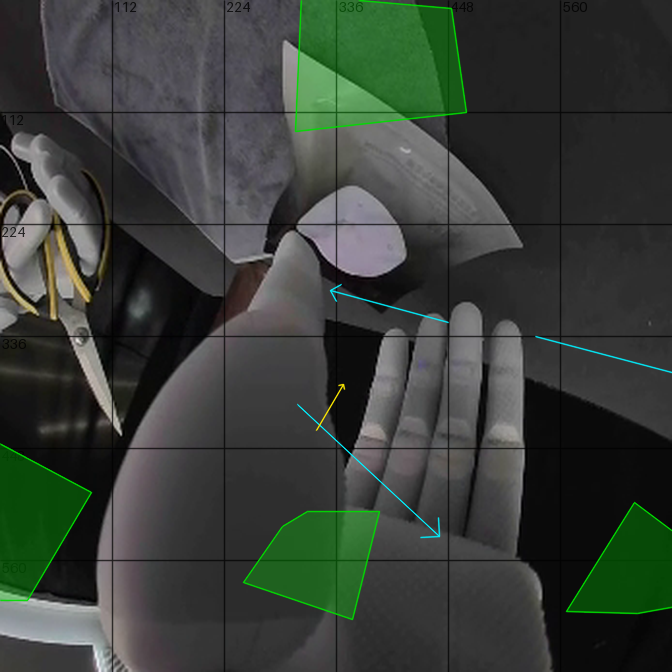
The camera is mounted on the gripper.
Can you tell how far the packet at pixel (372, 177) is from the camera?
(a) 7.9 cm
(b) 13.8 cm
(b) 13.8 cm

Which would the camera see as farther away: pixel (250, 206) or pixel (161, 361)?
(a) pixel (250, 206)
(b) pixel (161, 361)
(b) pixel (161, 361)

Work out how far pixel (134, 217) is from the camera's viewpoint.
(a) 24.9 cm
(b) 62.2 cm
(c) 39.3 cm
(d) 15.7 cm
(c) 39.3 cm

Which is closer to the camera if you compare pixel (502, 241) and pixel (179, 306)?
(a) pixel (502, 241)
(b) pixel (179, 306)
(a) pixel (502, 241)

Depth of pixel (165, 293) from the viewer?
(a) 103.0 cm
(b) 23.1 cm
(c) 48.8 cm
(a) 103.0 cm

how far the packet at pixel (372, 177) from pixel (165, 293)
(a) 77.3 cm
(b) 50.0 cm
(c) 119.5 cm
(c) 119.5 cm

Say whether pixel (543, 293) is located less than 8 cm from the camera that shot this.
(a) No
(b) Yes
(a) No

